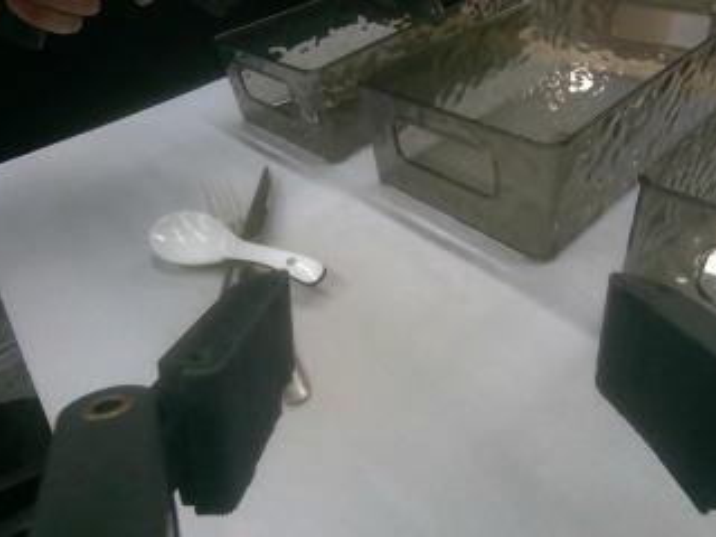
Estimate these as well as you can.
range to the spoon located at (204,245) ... 32.5 centimeters.
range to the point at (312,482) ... 20.5 centimeters.
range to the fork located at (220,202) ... 38.1 centimeters.
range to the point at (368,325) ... 26.3 centimeters.
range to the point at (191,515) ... 20.5 centimeters.
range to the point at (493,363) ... 23.0 centimeters.
